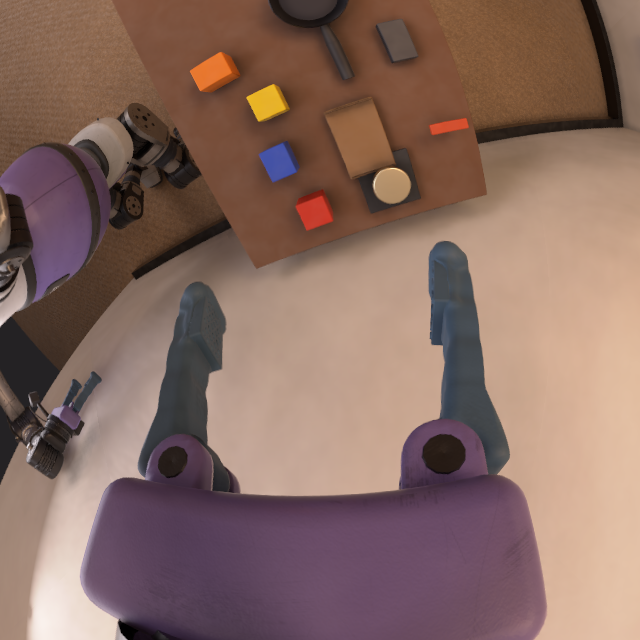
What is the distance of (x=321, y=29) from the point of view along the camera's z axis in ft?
0.961

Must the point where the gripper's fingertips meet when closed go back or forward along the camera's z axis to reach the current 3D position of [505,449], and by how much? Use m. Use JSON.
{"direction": "back", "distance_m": 0.084}

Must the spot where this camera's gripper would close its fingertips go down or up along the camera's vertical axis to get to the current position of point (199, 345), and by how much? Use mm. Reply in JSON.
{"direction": "down", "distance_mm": 26}

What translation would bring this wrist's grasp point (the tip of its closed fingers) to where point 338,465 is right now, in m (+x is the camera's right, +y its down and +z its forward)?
(0.019, 0.164, 0.136)

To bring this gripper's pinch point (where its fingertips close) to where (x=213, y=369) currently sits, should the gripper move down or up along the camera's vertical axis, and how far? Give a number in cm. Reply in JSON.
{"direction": "down", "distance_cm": 3.7}

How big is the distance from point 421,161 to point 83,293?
223.0cm

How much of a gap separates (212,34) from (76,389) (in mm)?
797

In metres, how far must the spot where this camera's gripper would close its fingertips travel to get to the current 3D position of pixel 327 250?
0.539

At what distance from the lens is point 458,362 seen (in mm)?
72

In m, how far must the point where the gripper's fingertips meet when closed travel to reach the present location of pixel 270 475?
0.249

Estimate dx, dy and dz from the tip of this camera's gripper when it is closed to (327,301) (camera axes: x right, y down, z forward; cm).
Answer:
(1.3, -1.5, 36.4)

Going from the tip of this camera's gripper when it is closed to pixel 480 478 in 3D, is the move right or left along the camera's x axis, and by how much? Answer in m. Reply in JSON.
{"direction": "right", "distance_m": 0.027}

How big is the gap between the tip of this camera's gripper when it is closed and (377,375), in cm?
23.1

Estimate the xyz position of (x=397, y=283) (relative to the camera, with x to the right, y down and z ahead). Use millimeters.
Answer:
(125, -59, 459)

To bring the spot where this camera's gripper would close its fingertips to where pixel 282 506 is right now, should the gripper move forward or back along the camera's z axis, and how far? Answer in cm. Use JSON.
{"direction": "back", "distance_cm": 9.4}

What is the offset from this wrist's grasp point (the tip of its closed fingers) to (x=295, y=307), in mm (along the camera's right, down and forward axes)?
(-44, -6, 390)

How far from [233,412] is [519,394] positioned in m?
0.357

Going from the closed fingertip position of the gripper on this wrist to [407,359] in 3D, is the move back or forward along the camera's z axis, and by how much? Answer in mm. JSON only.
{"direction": "forward", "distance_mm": 204}

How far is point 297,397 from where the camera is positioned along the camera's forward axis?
363mm

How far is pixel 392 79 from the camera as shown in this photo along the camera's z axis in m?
0.357
